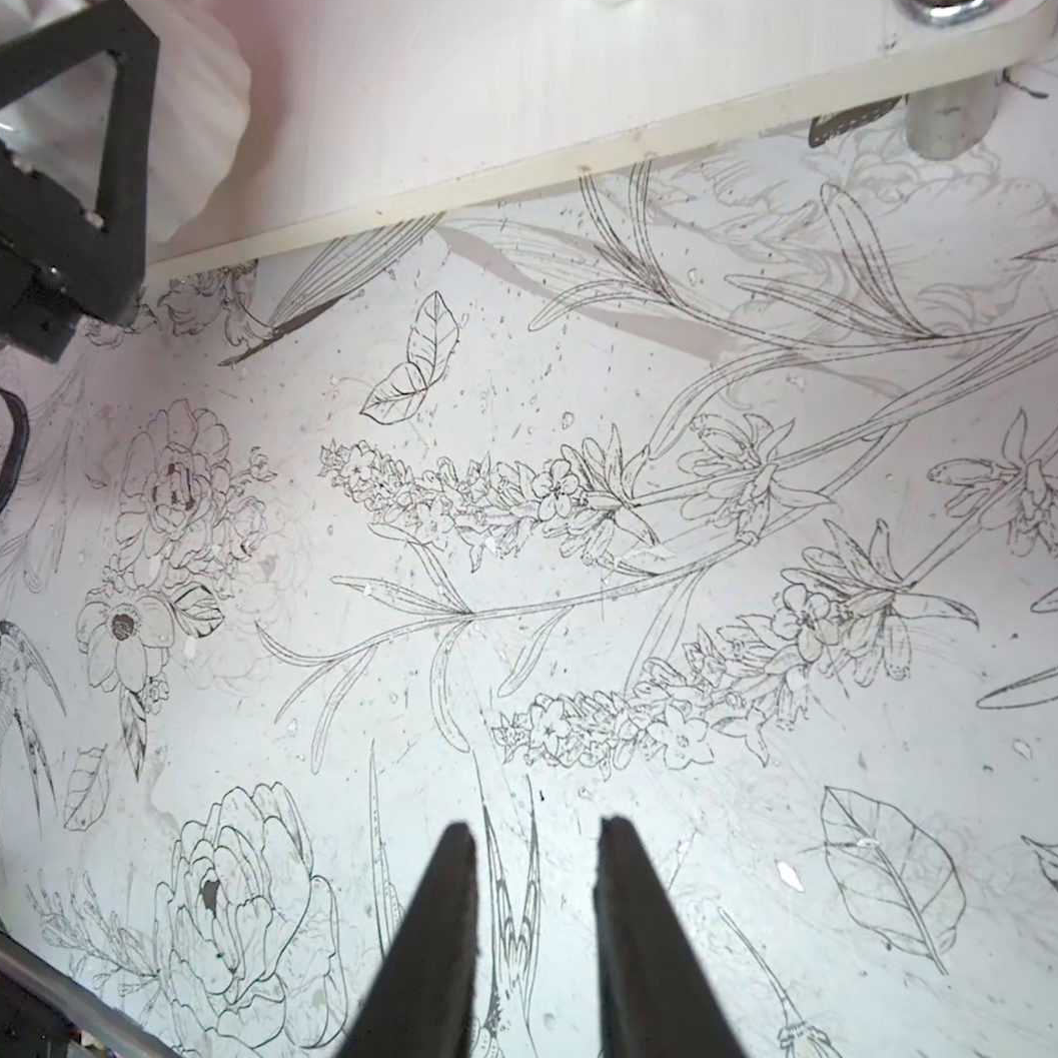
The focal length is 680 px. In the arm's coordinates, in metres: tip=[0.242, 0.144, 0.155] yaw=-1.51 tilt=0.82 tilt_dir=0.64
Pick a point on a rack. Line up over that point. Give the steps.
Rack: at (472, 77)
Spot straight below the gripper: (764, 727)
Error right in the image: about -0.070 m
Error up in the image: about 0.203 m
Image right, in the arm's axes = (cos(yaw), sin(yaw)) = (cos(-1.51), sin(-1.51)) = (0.061, -0.998)
Image up, in the arm's axes = (-sin(yaw), cos(yaw)) = (0.998, 0.061)
Move = error right * image right + error up * image up = -0.070 * (0.061, -0.998) + 0.203 * (0.998, 0.061) = (0.198, 0.082) m
Target = tip + move = (0.242, 0.144) + (0.198, 0.082) = (0.440, 0.226) m
Length of the move = sqrt(0.198^2 + 0.082^2) = 0.214 m
Lined up before the move (within 0.02 m)? 0.214 >= 0.02, so no
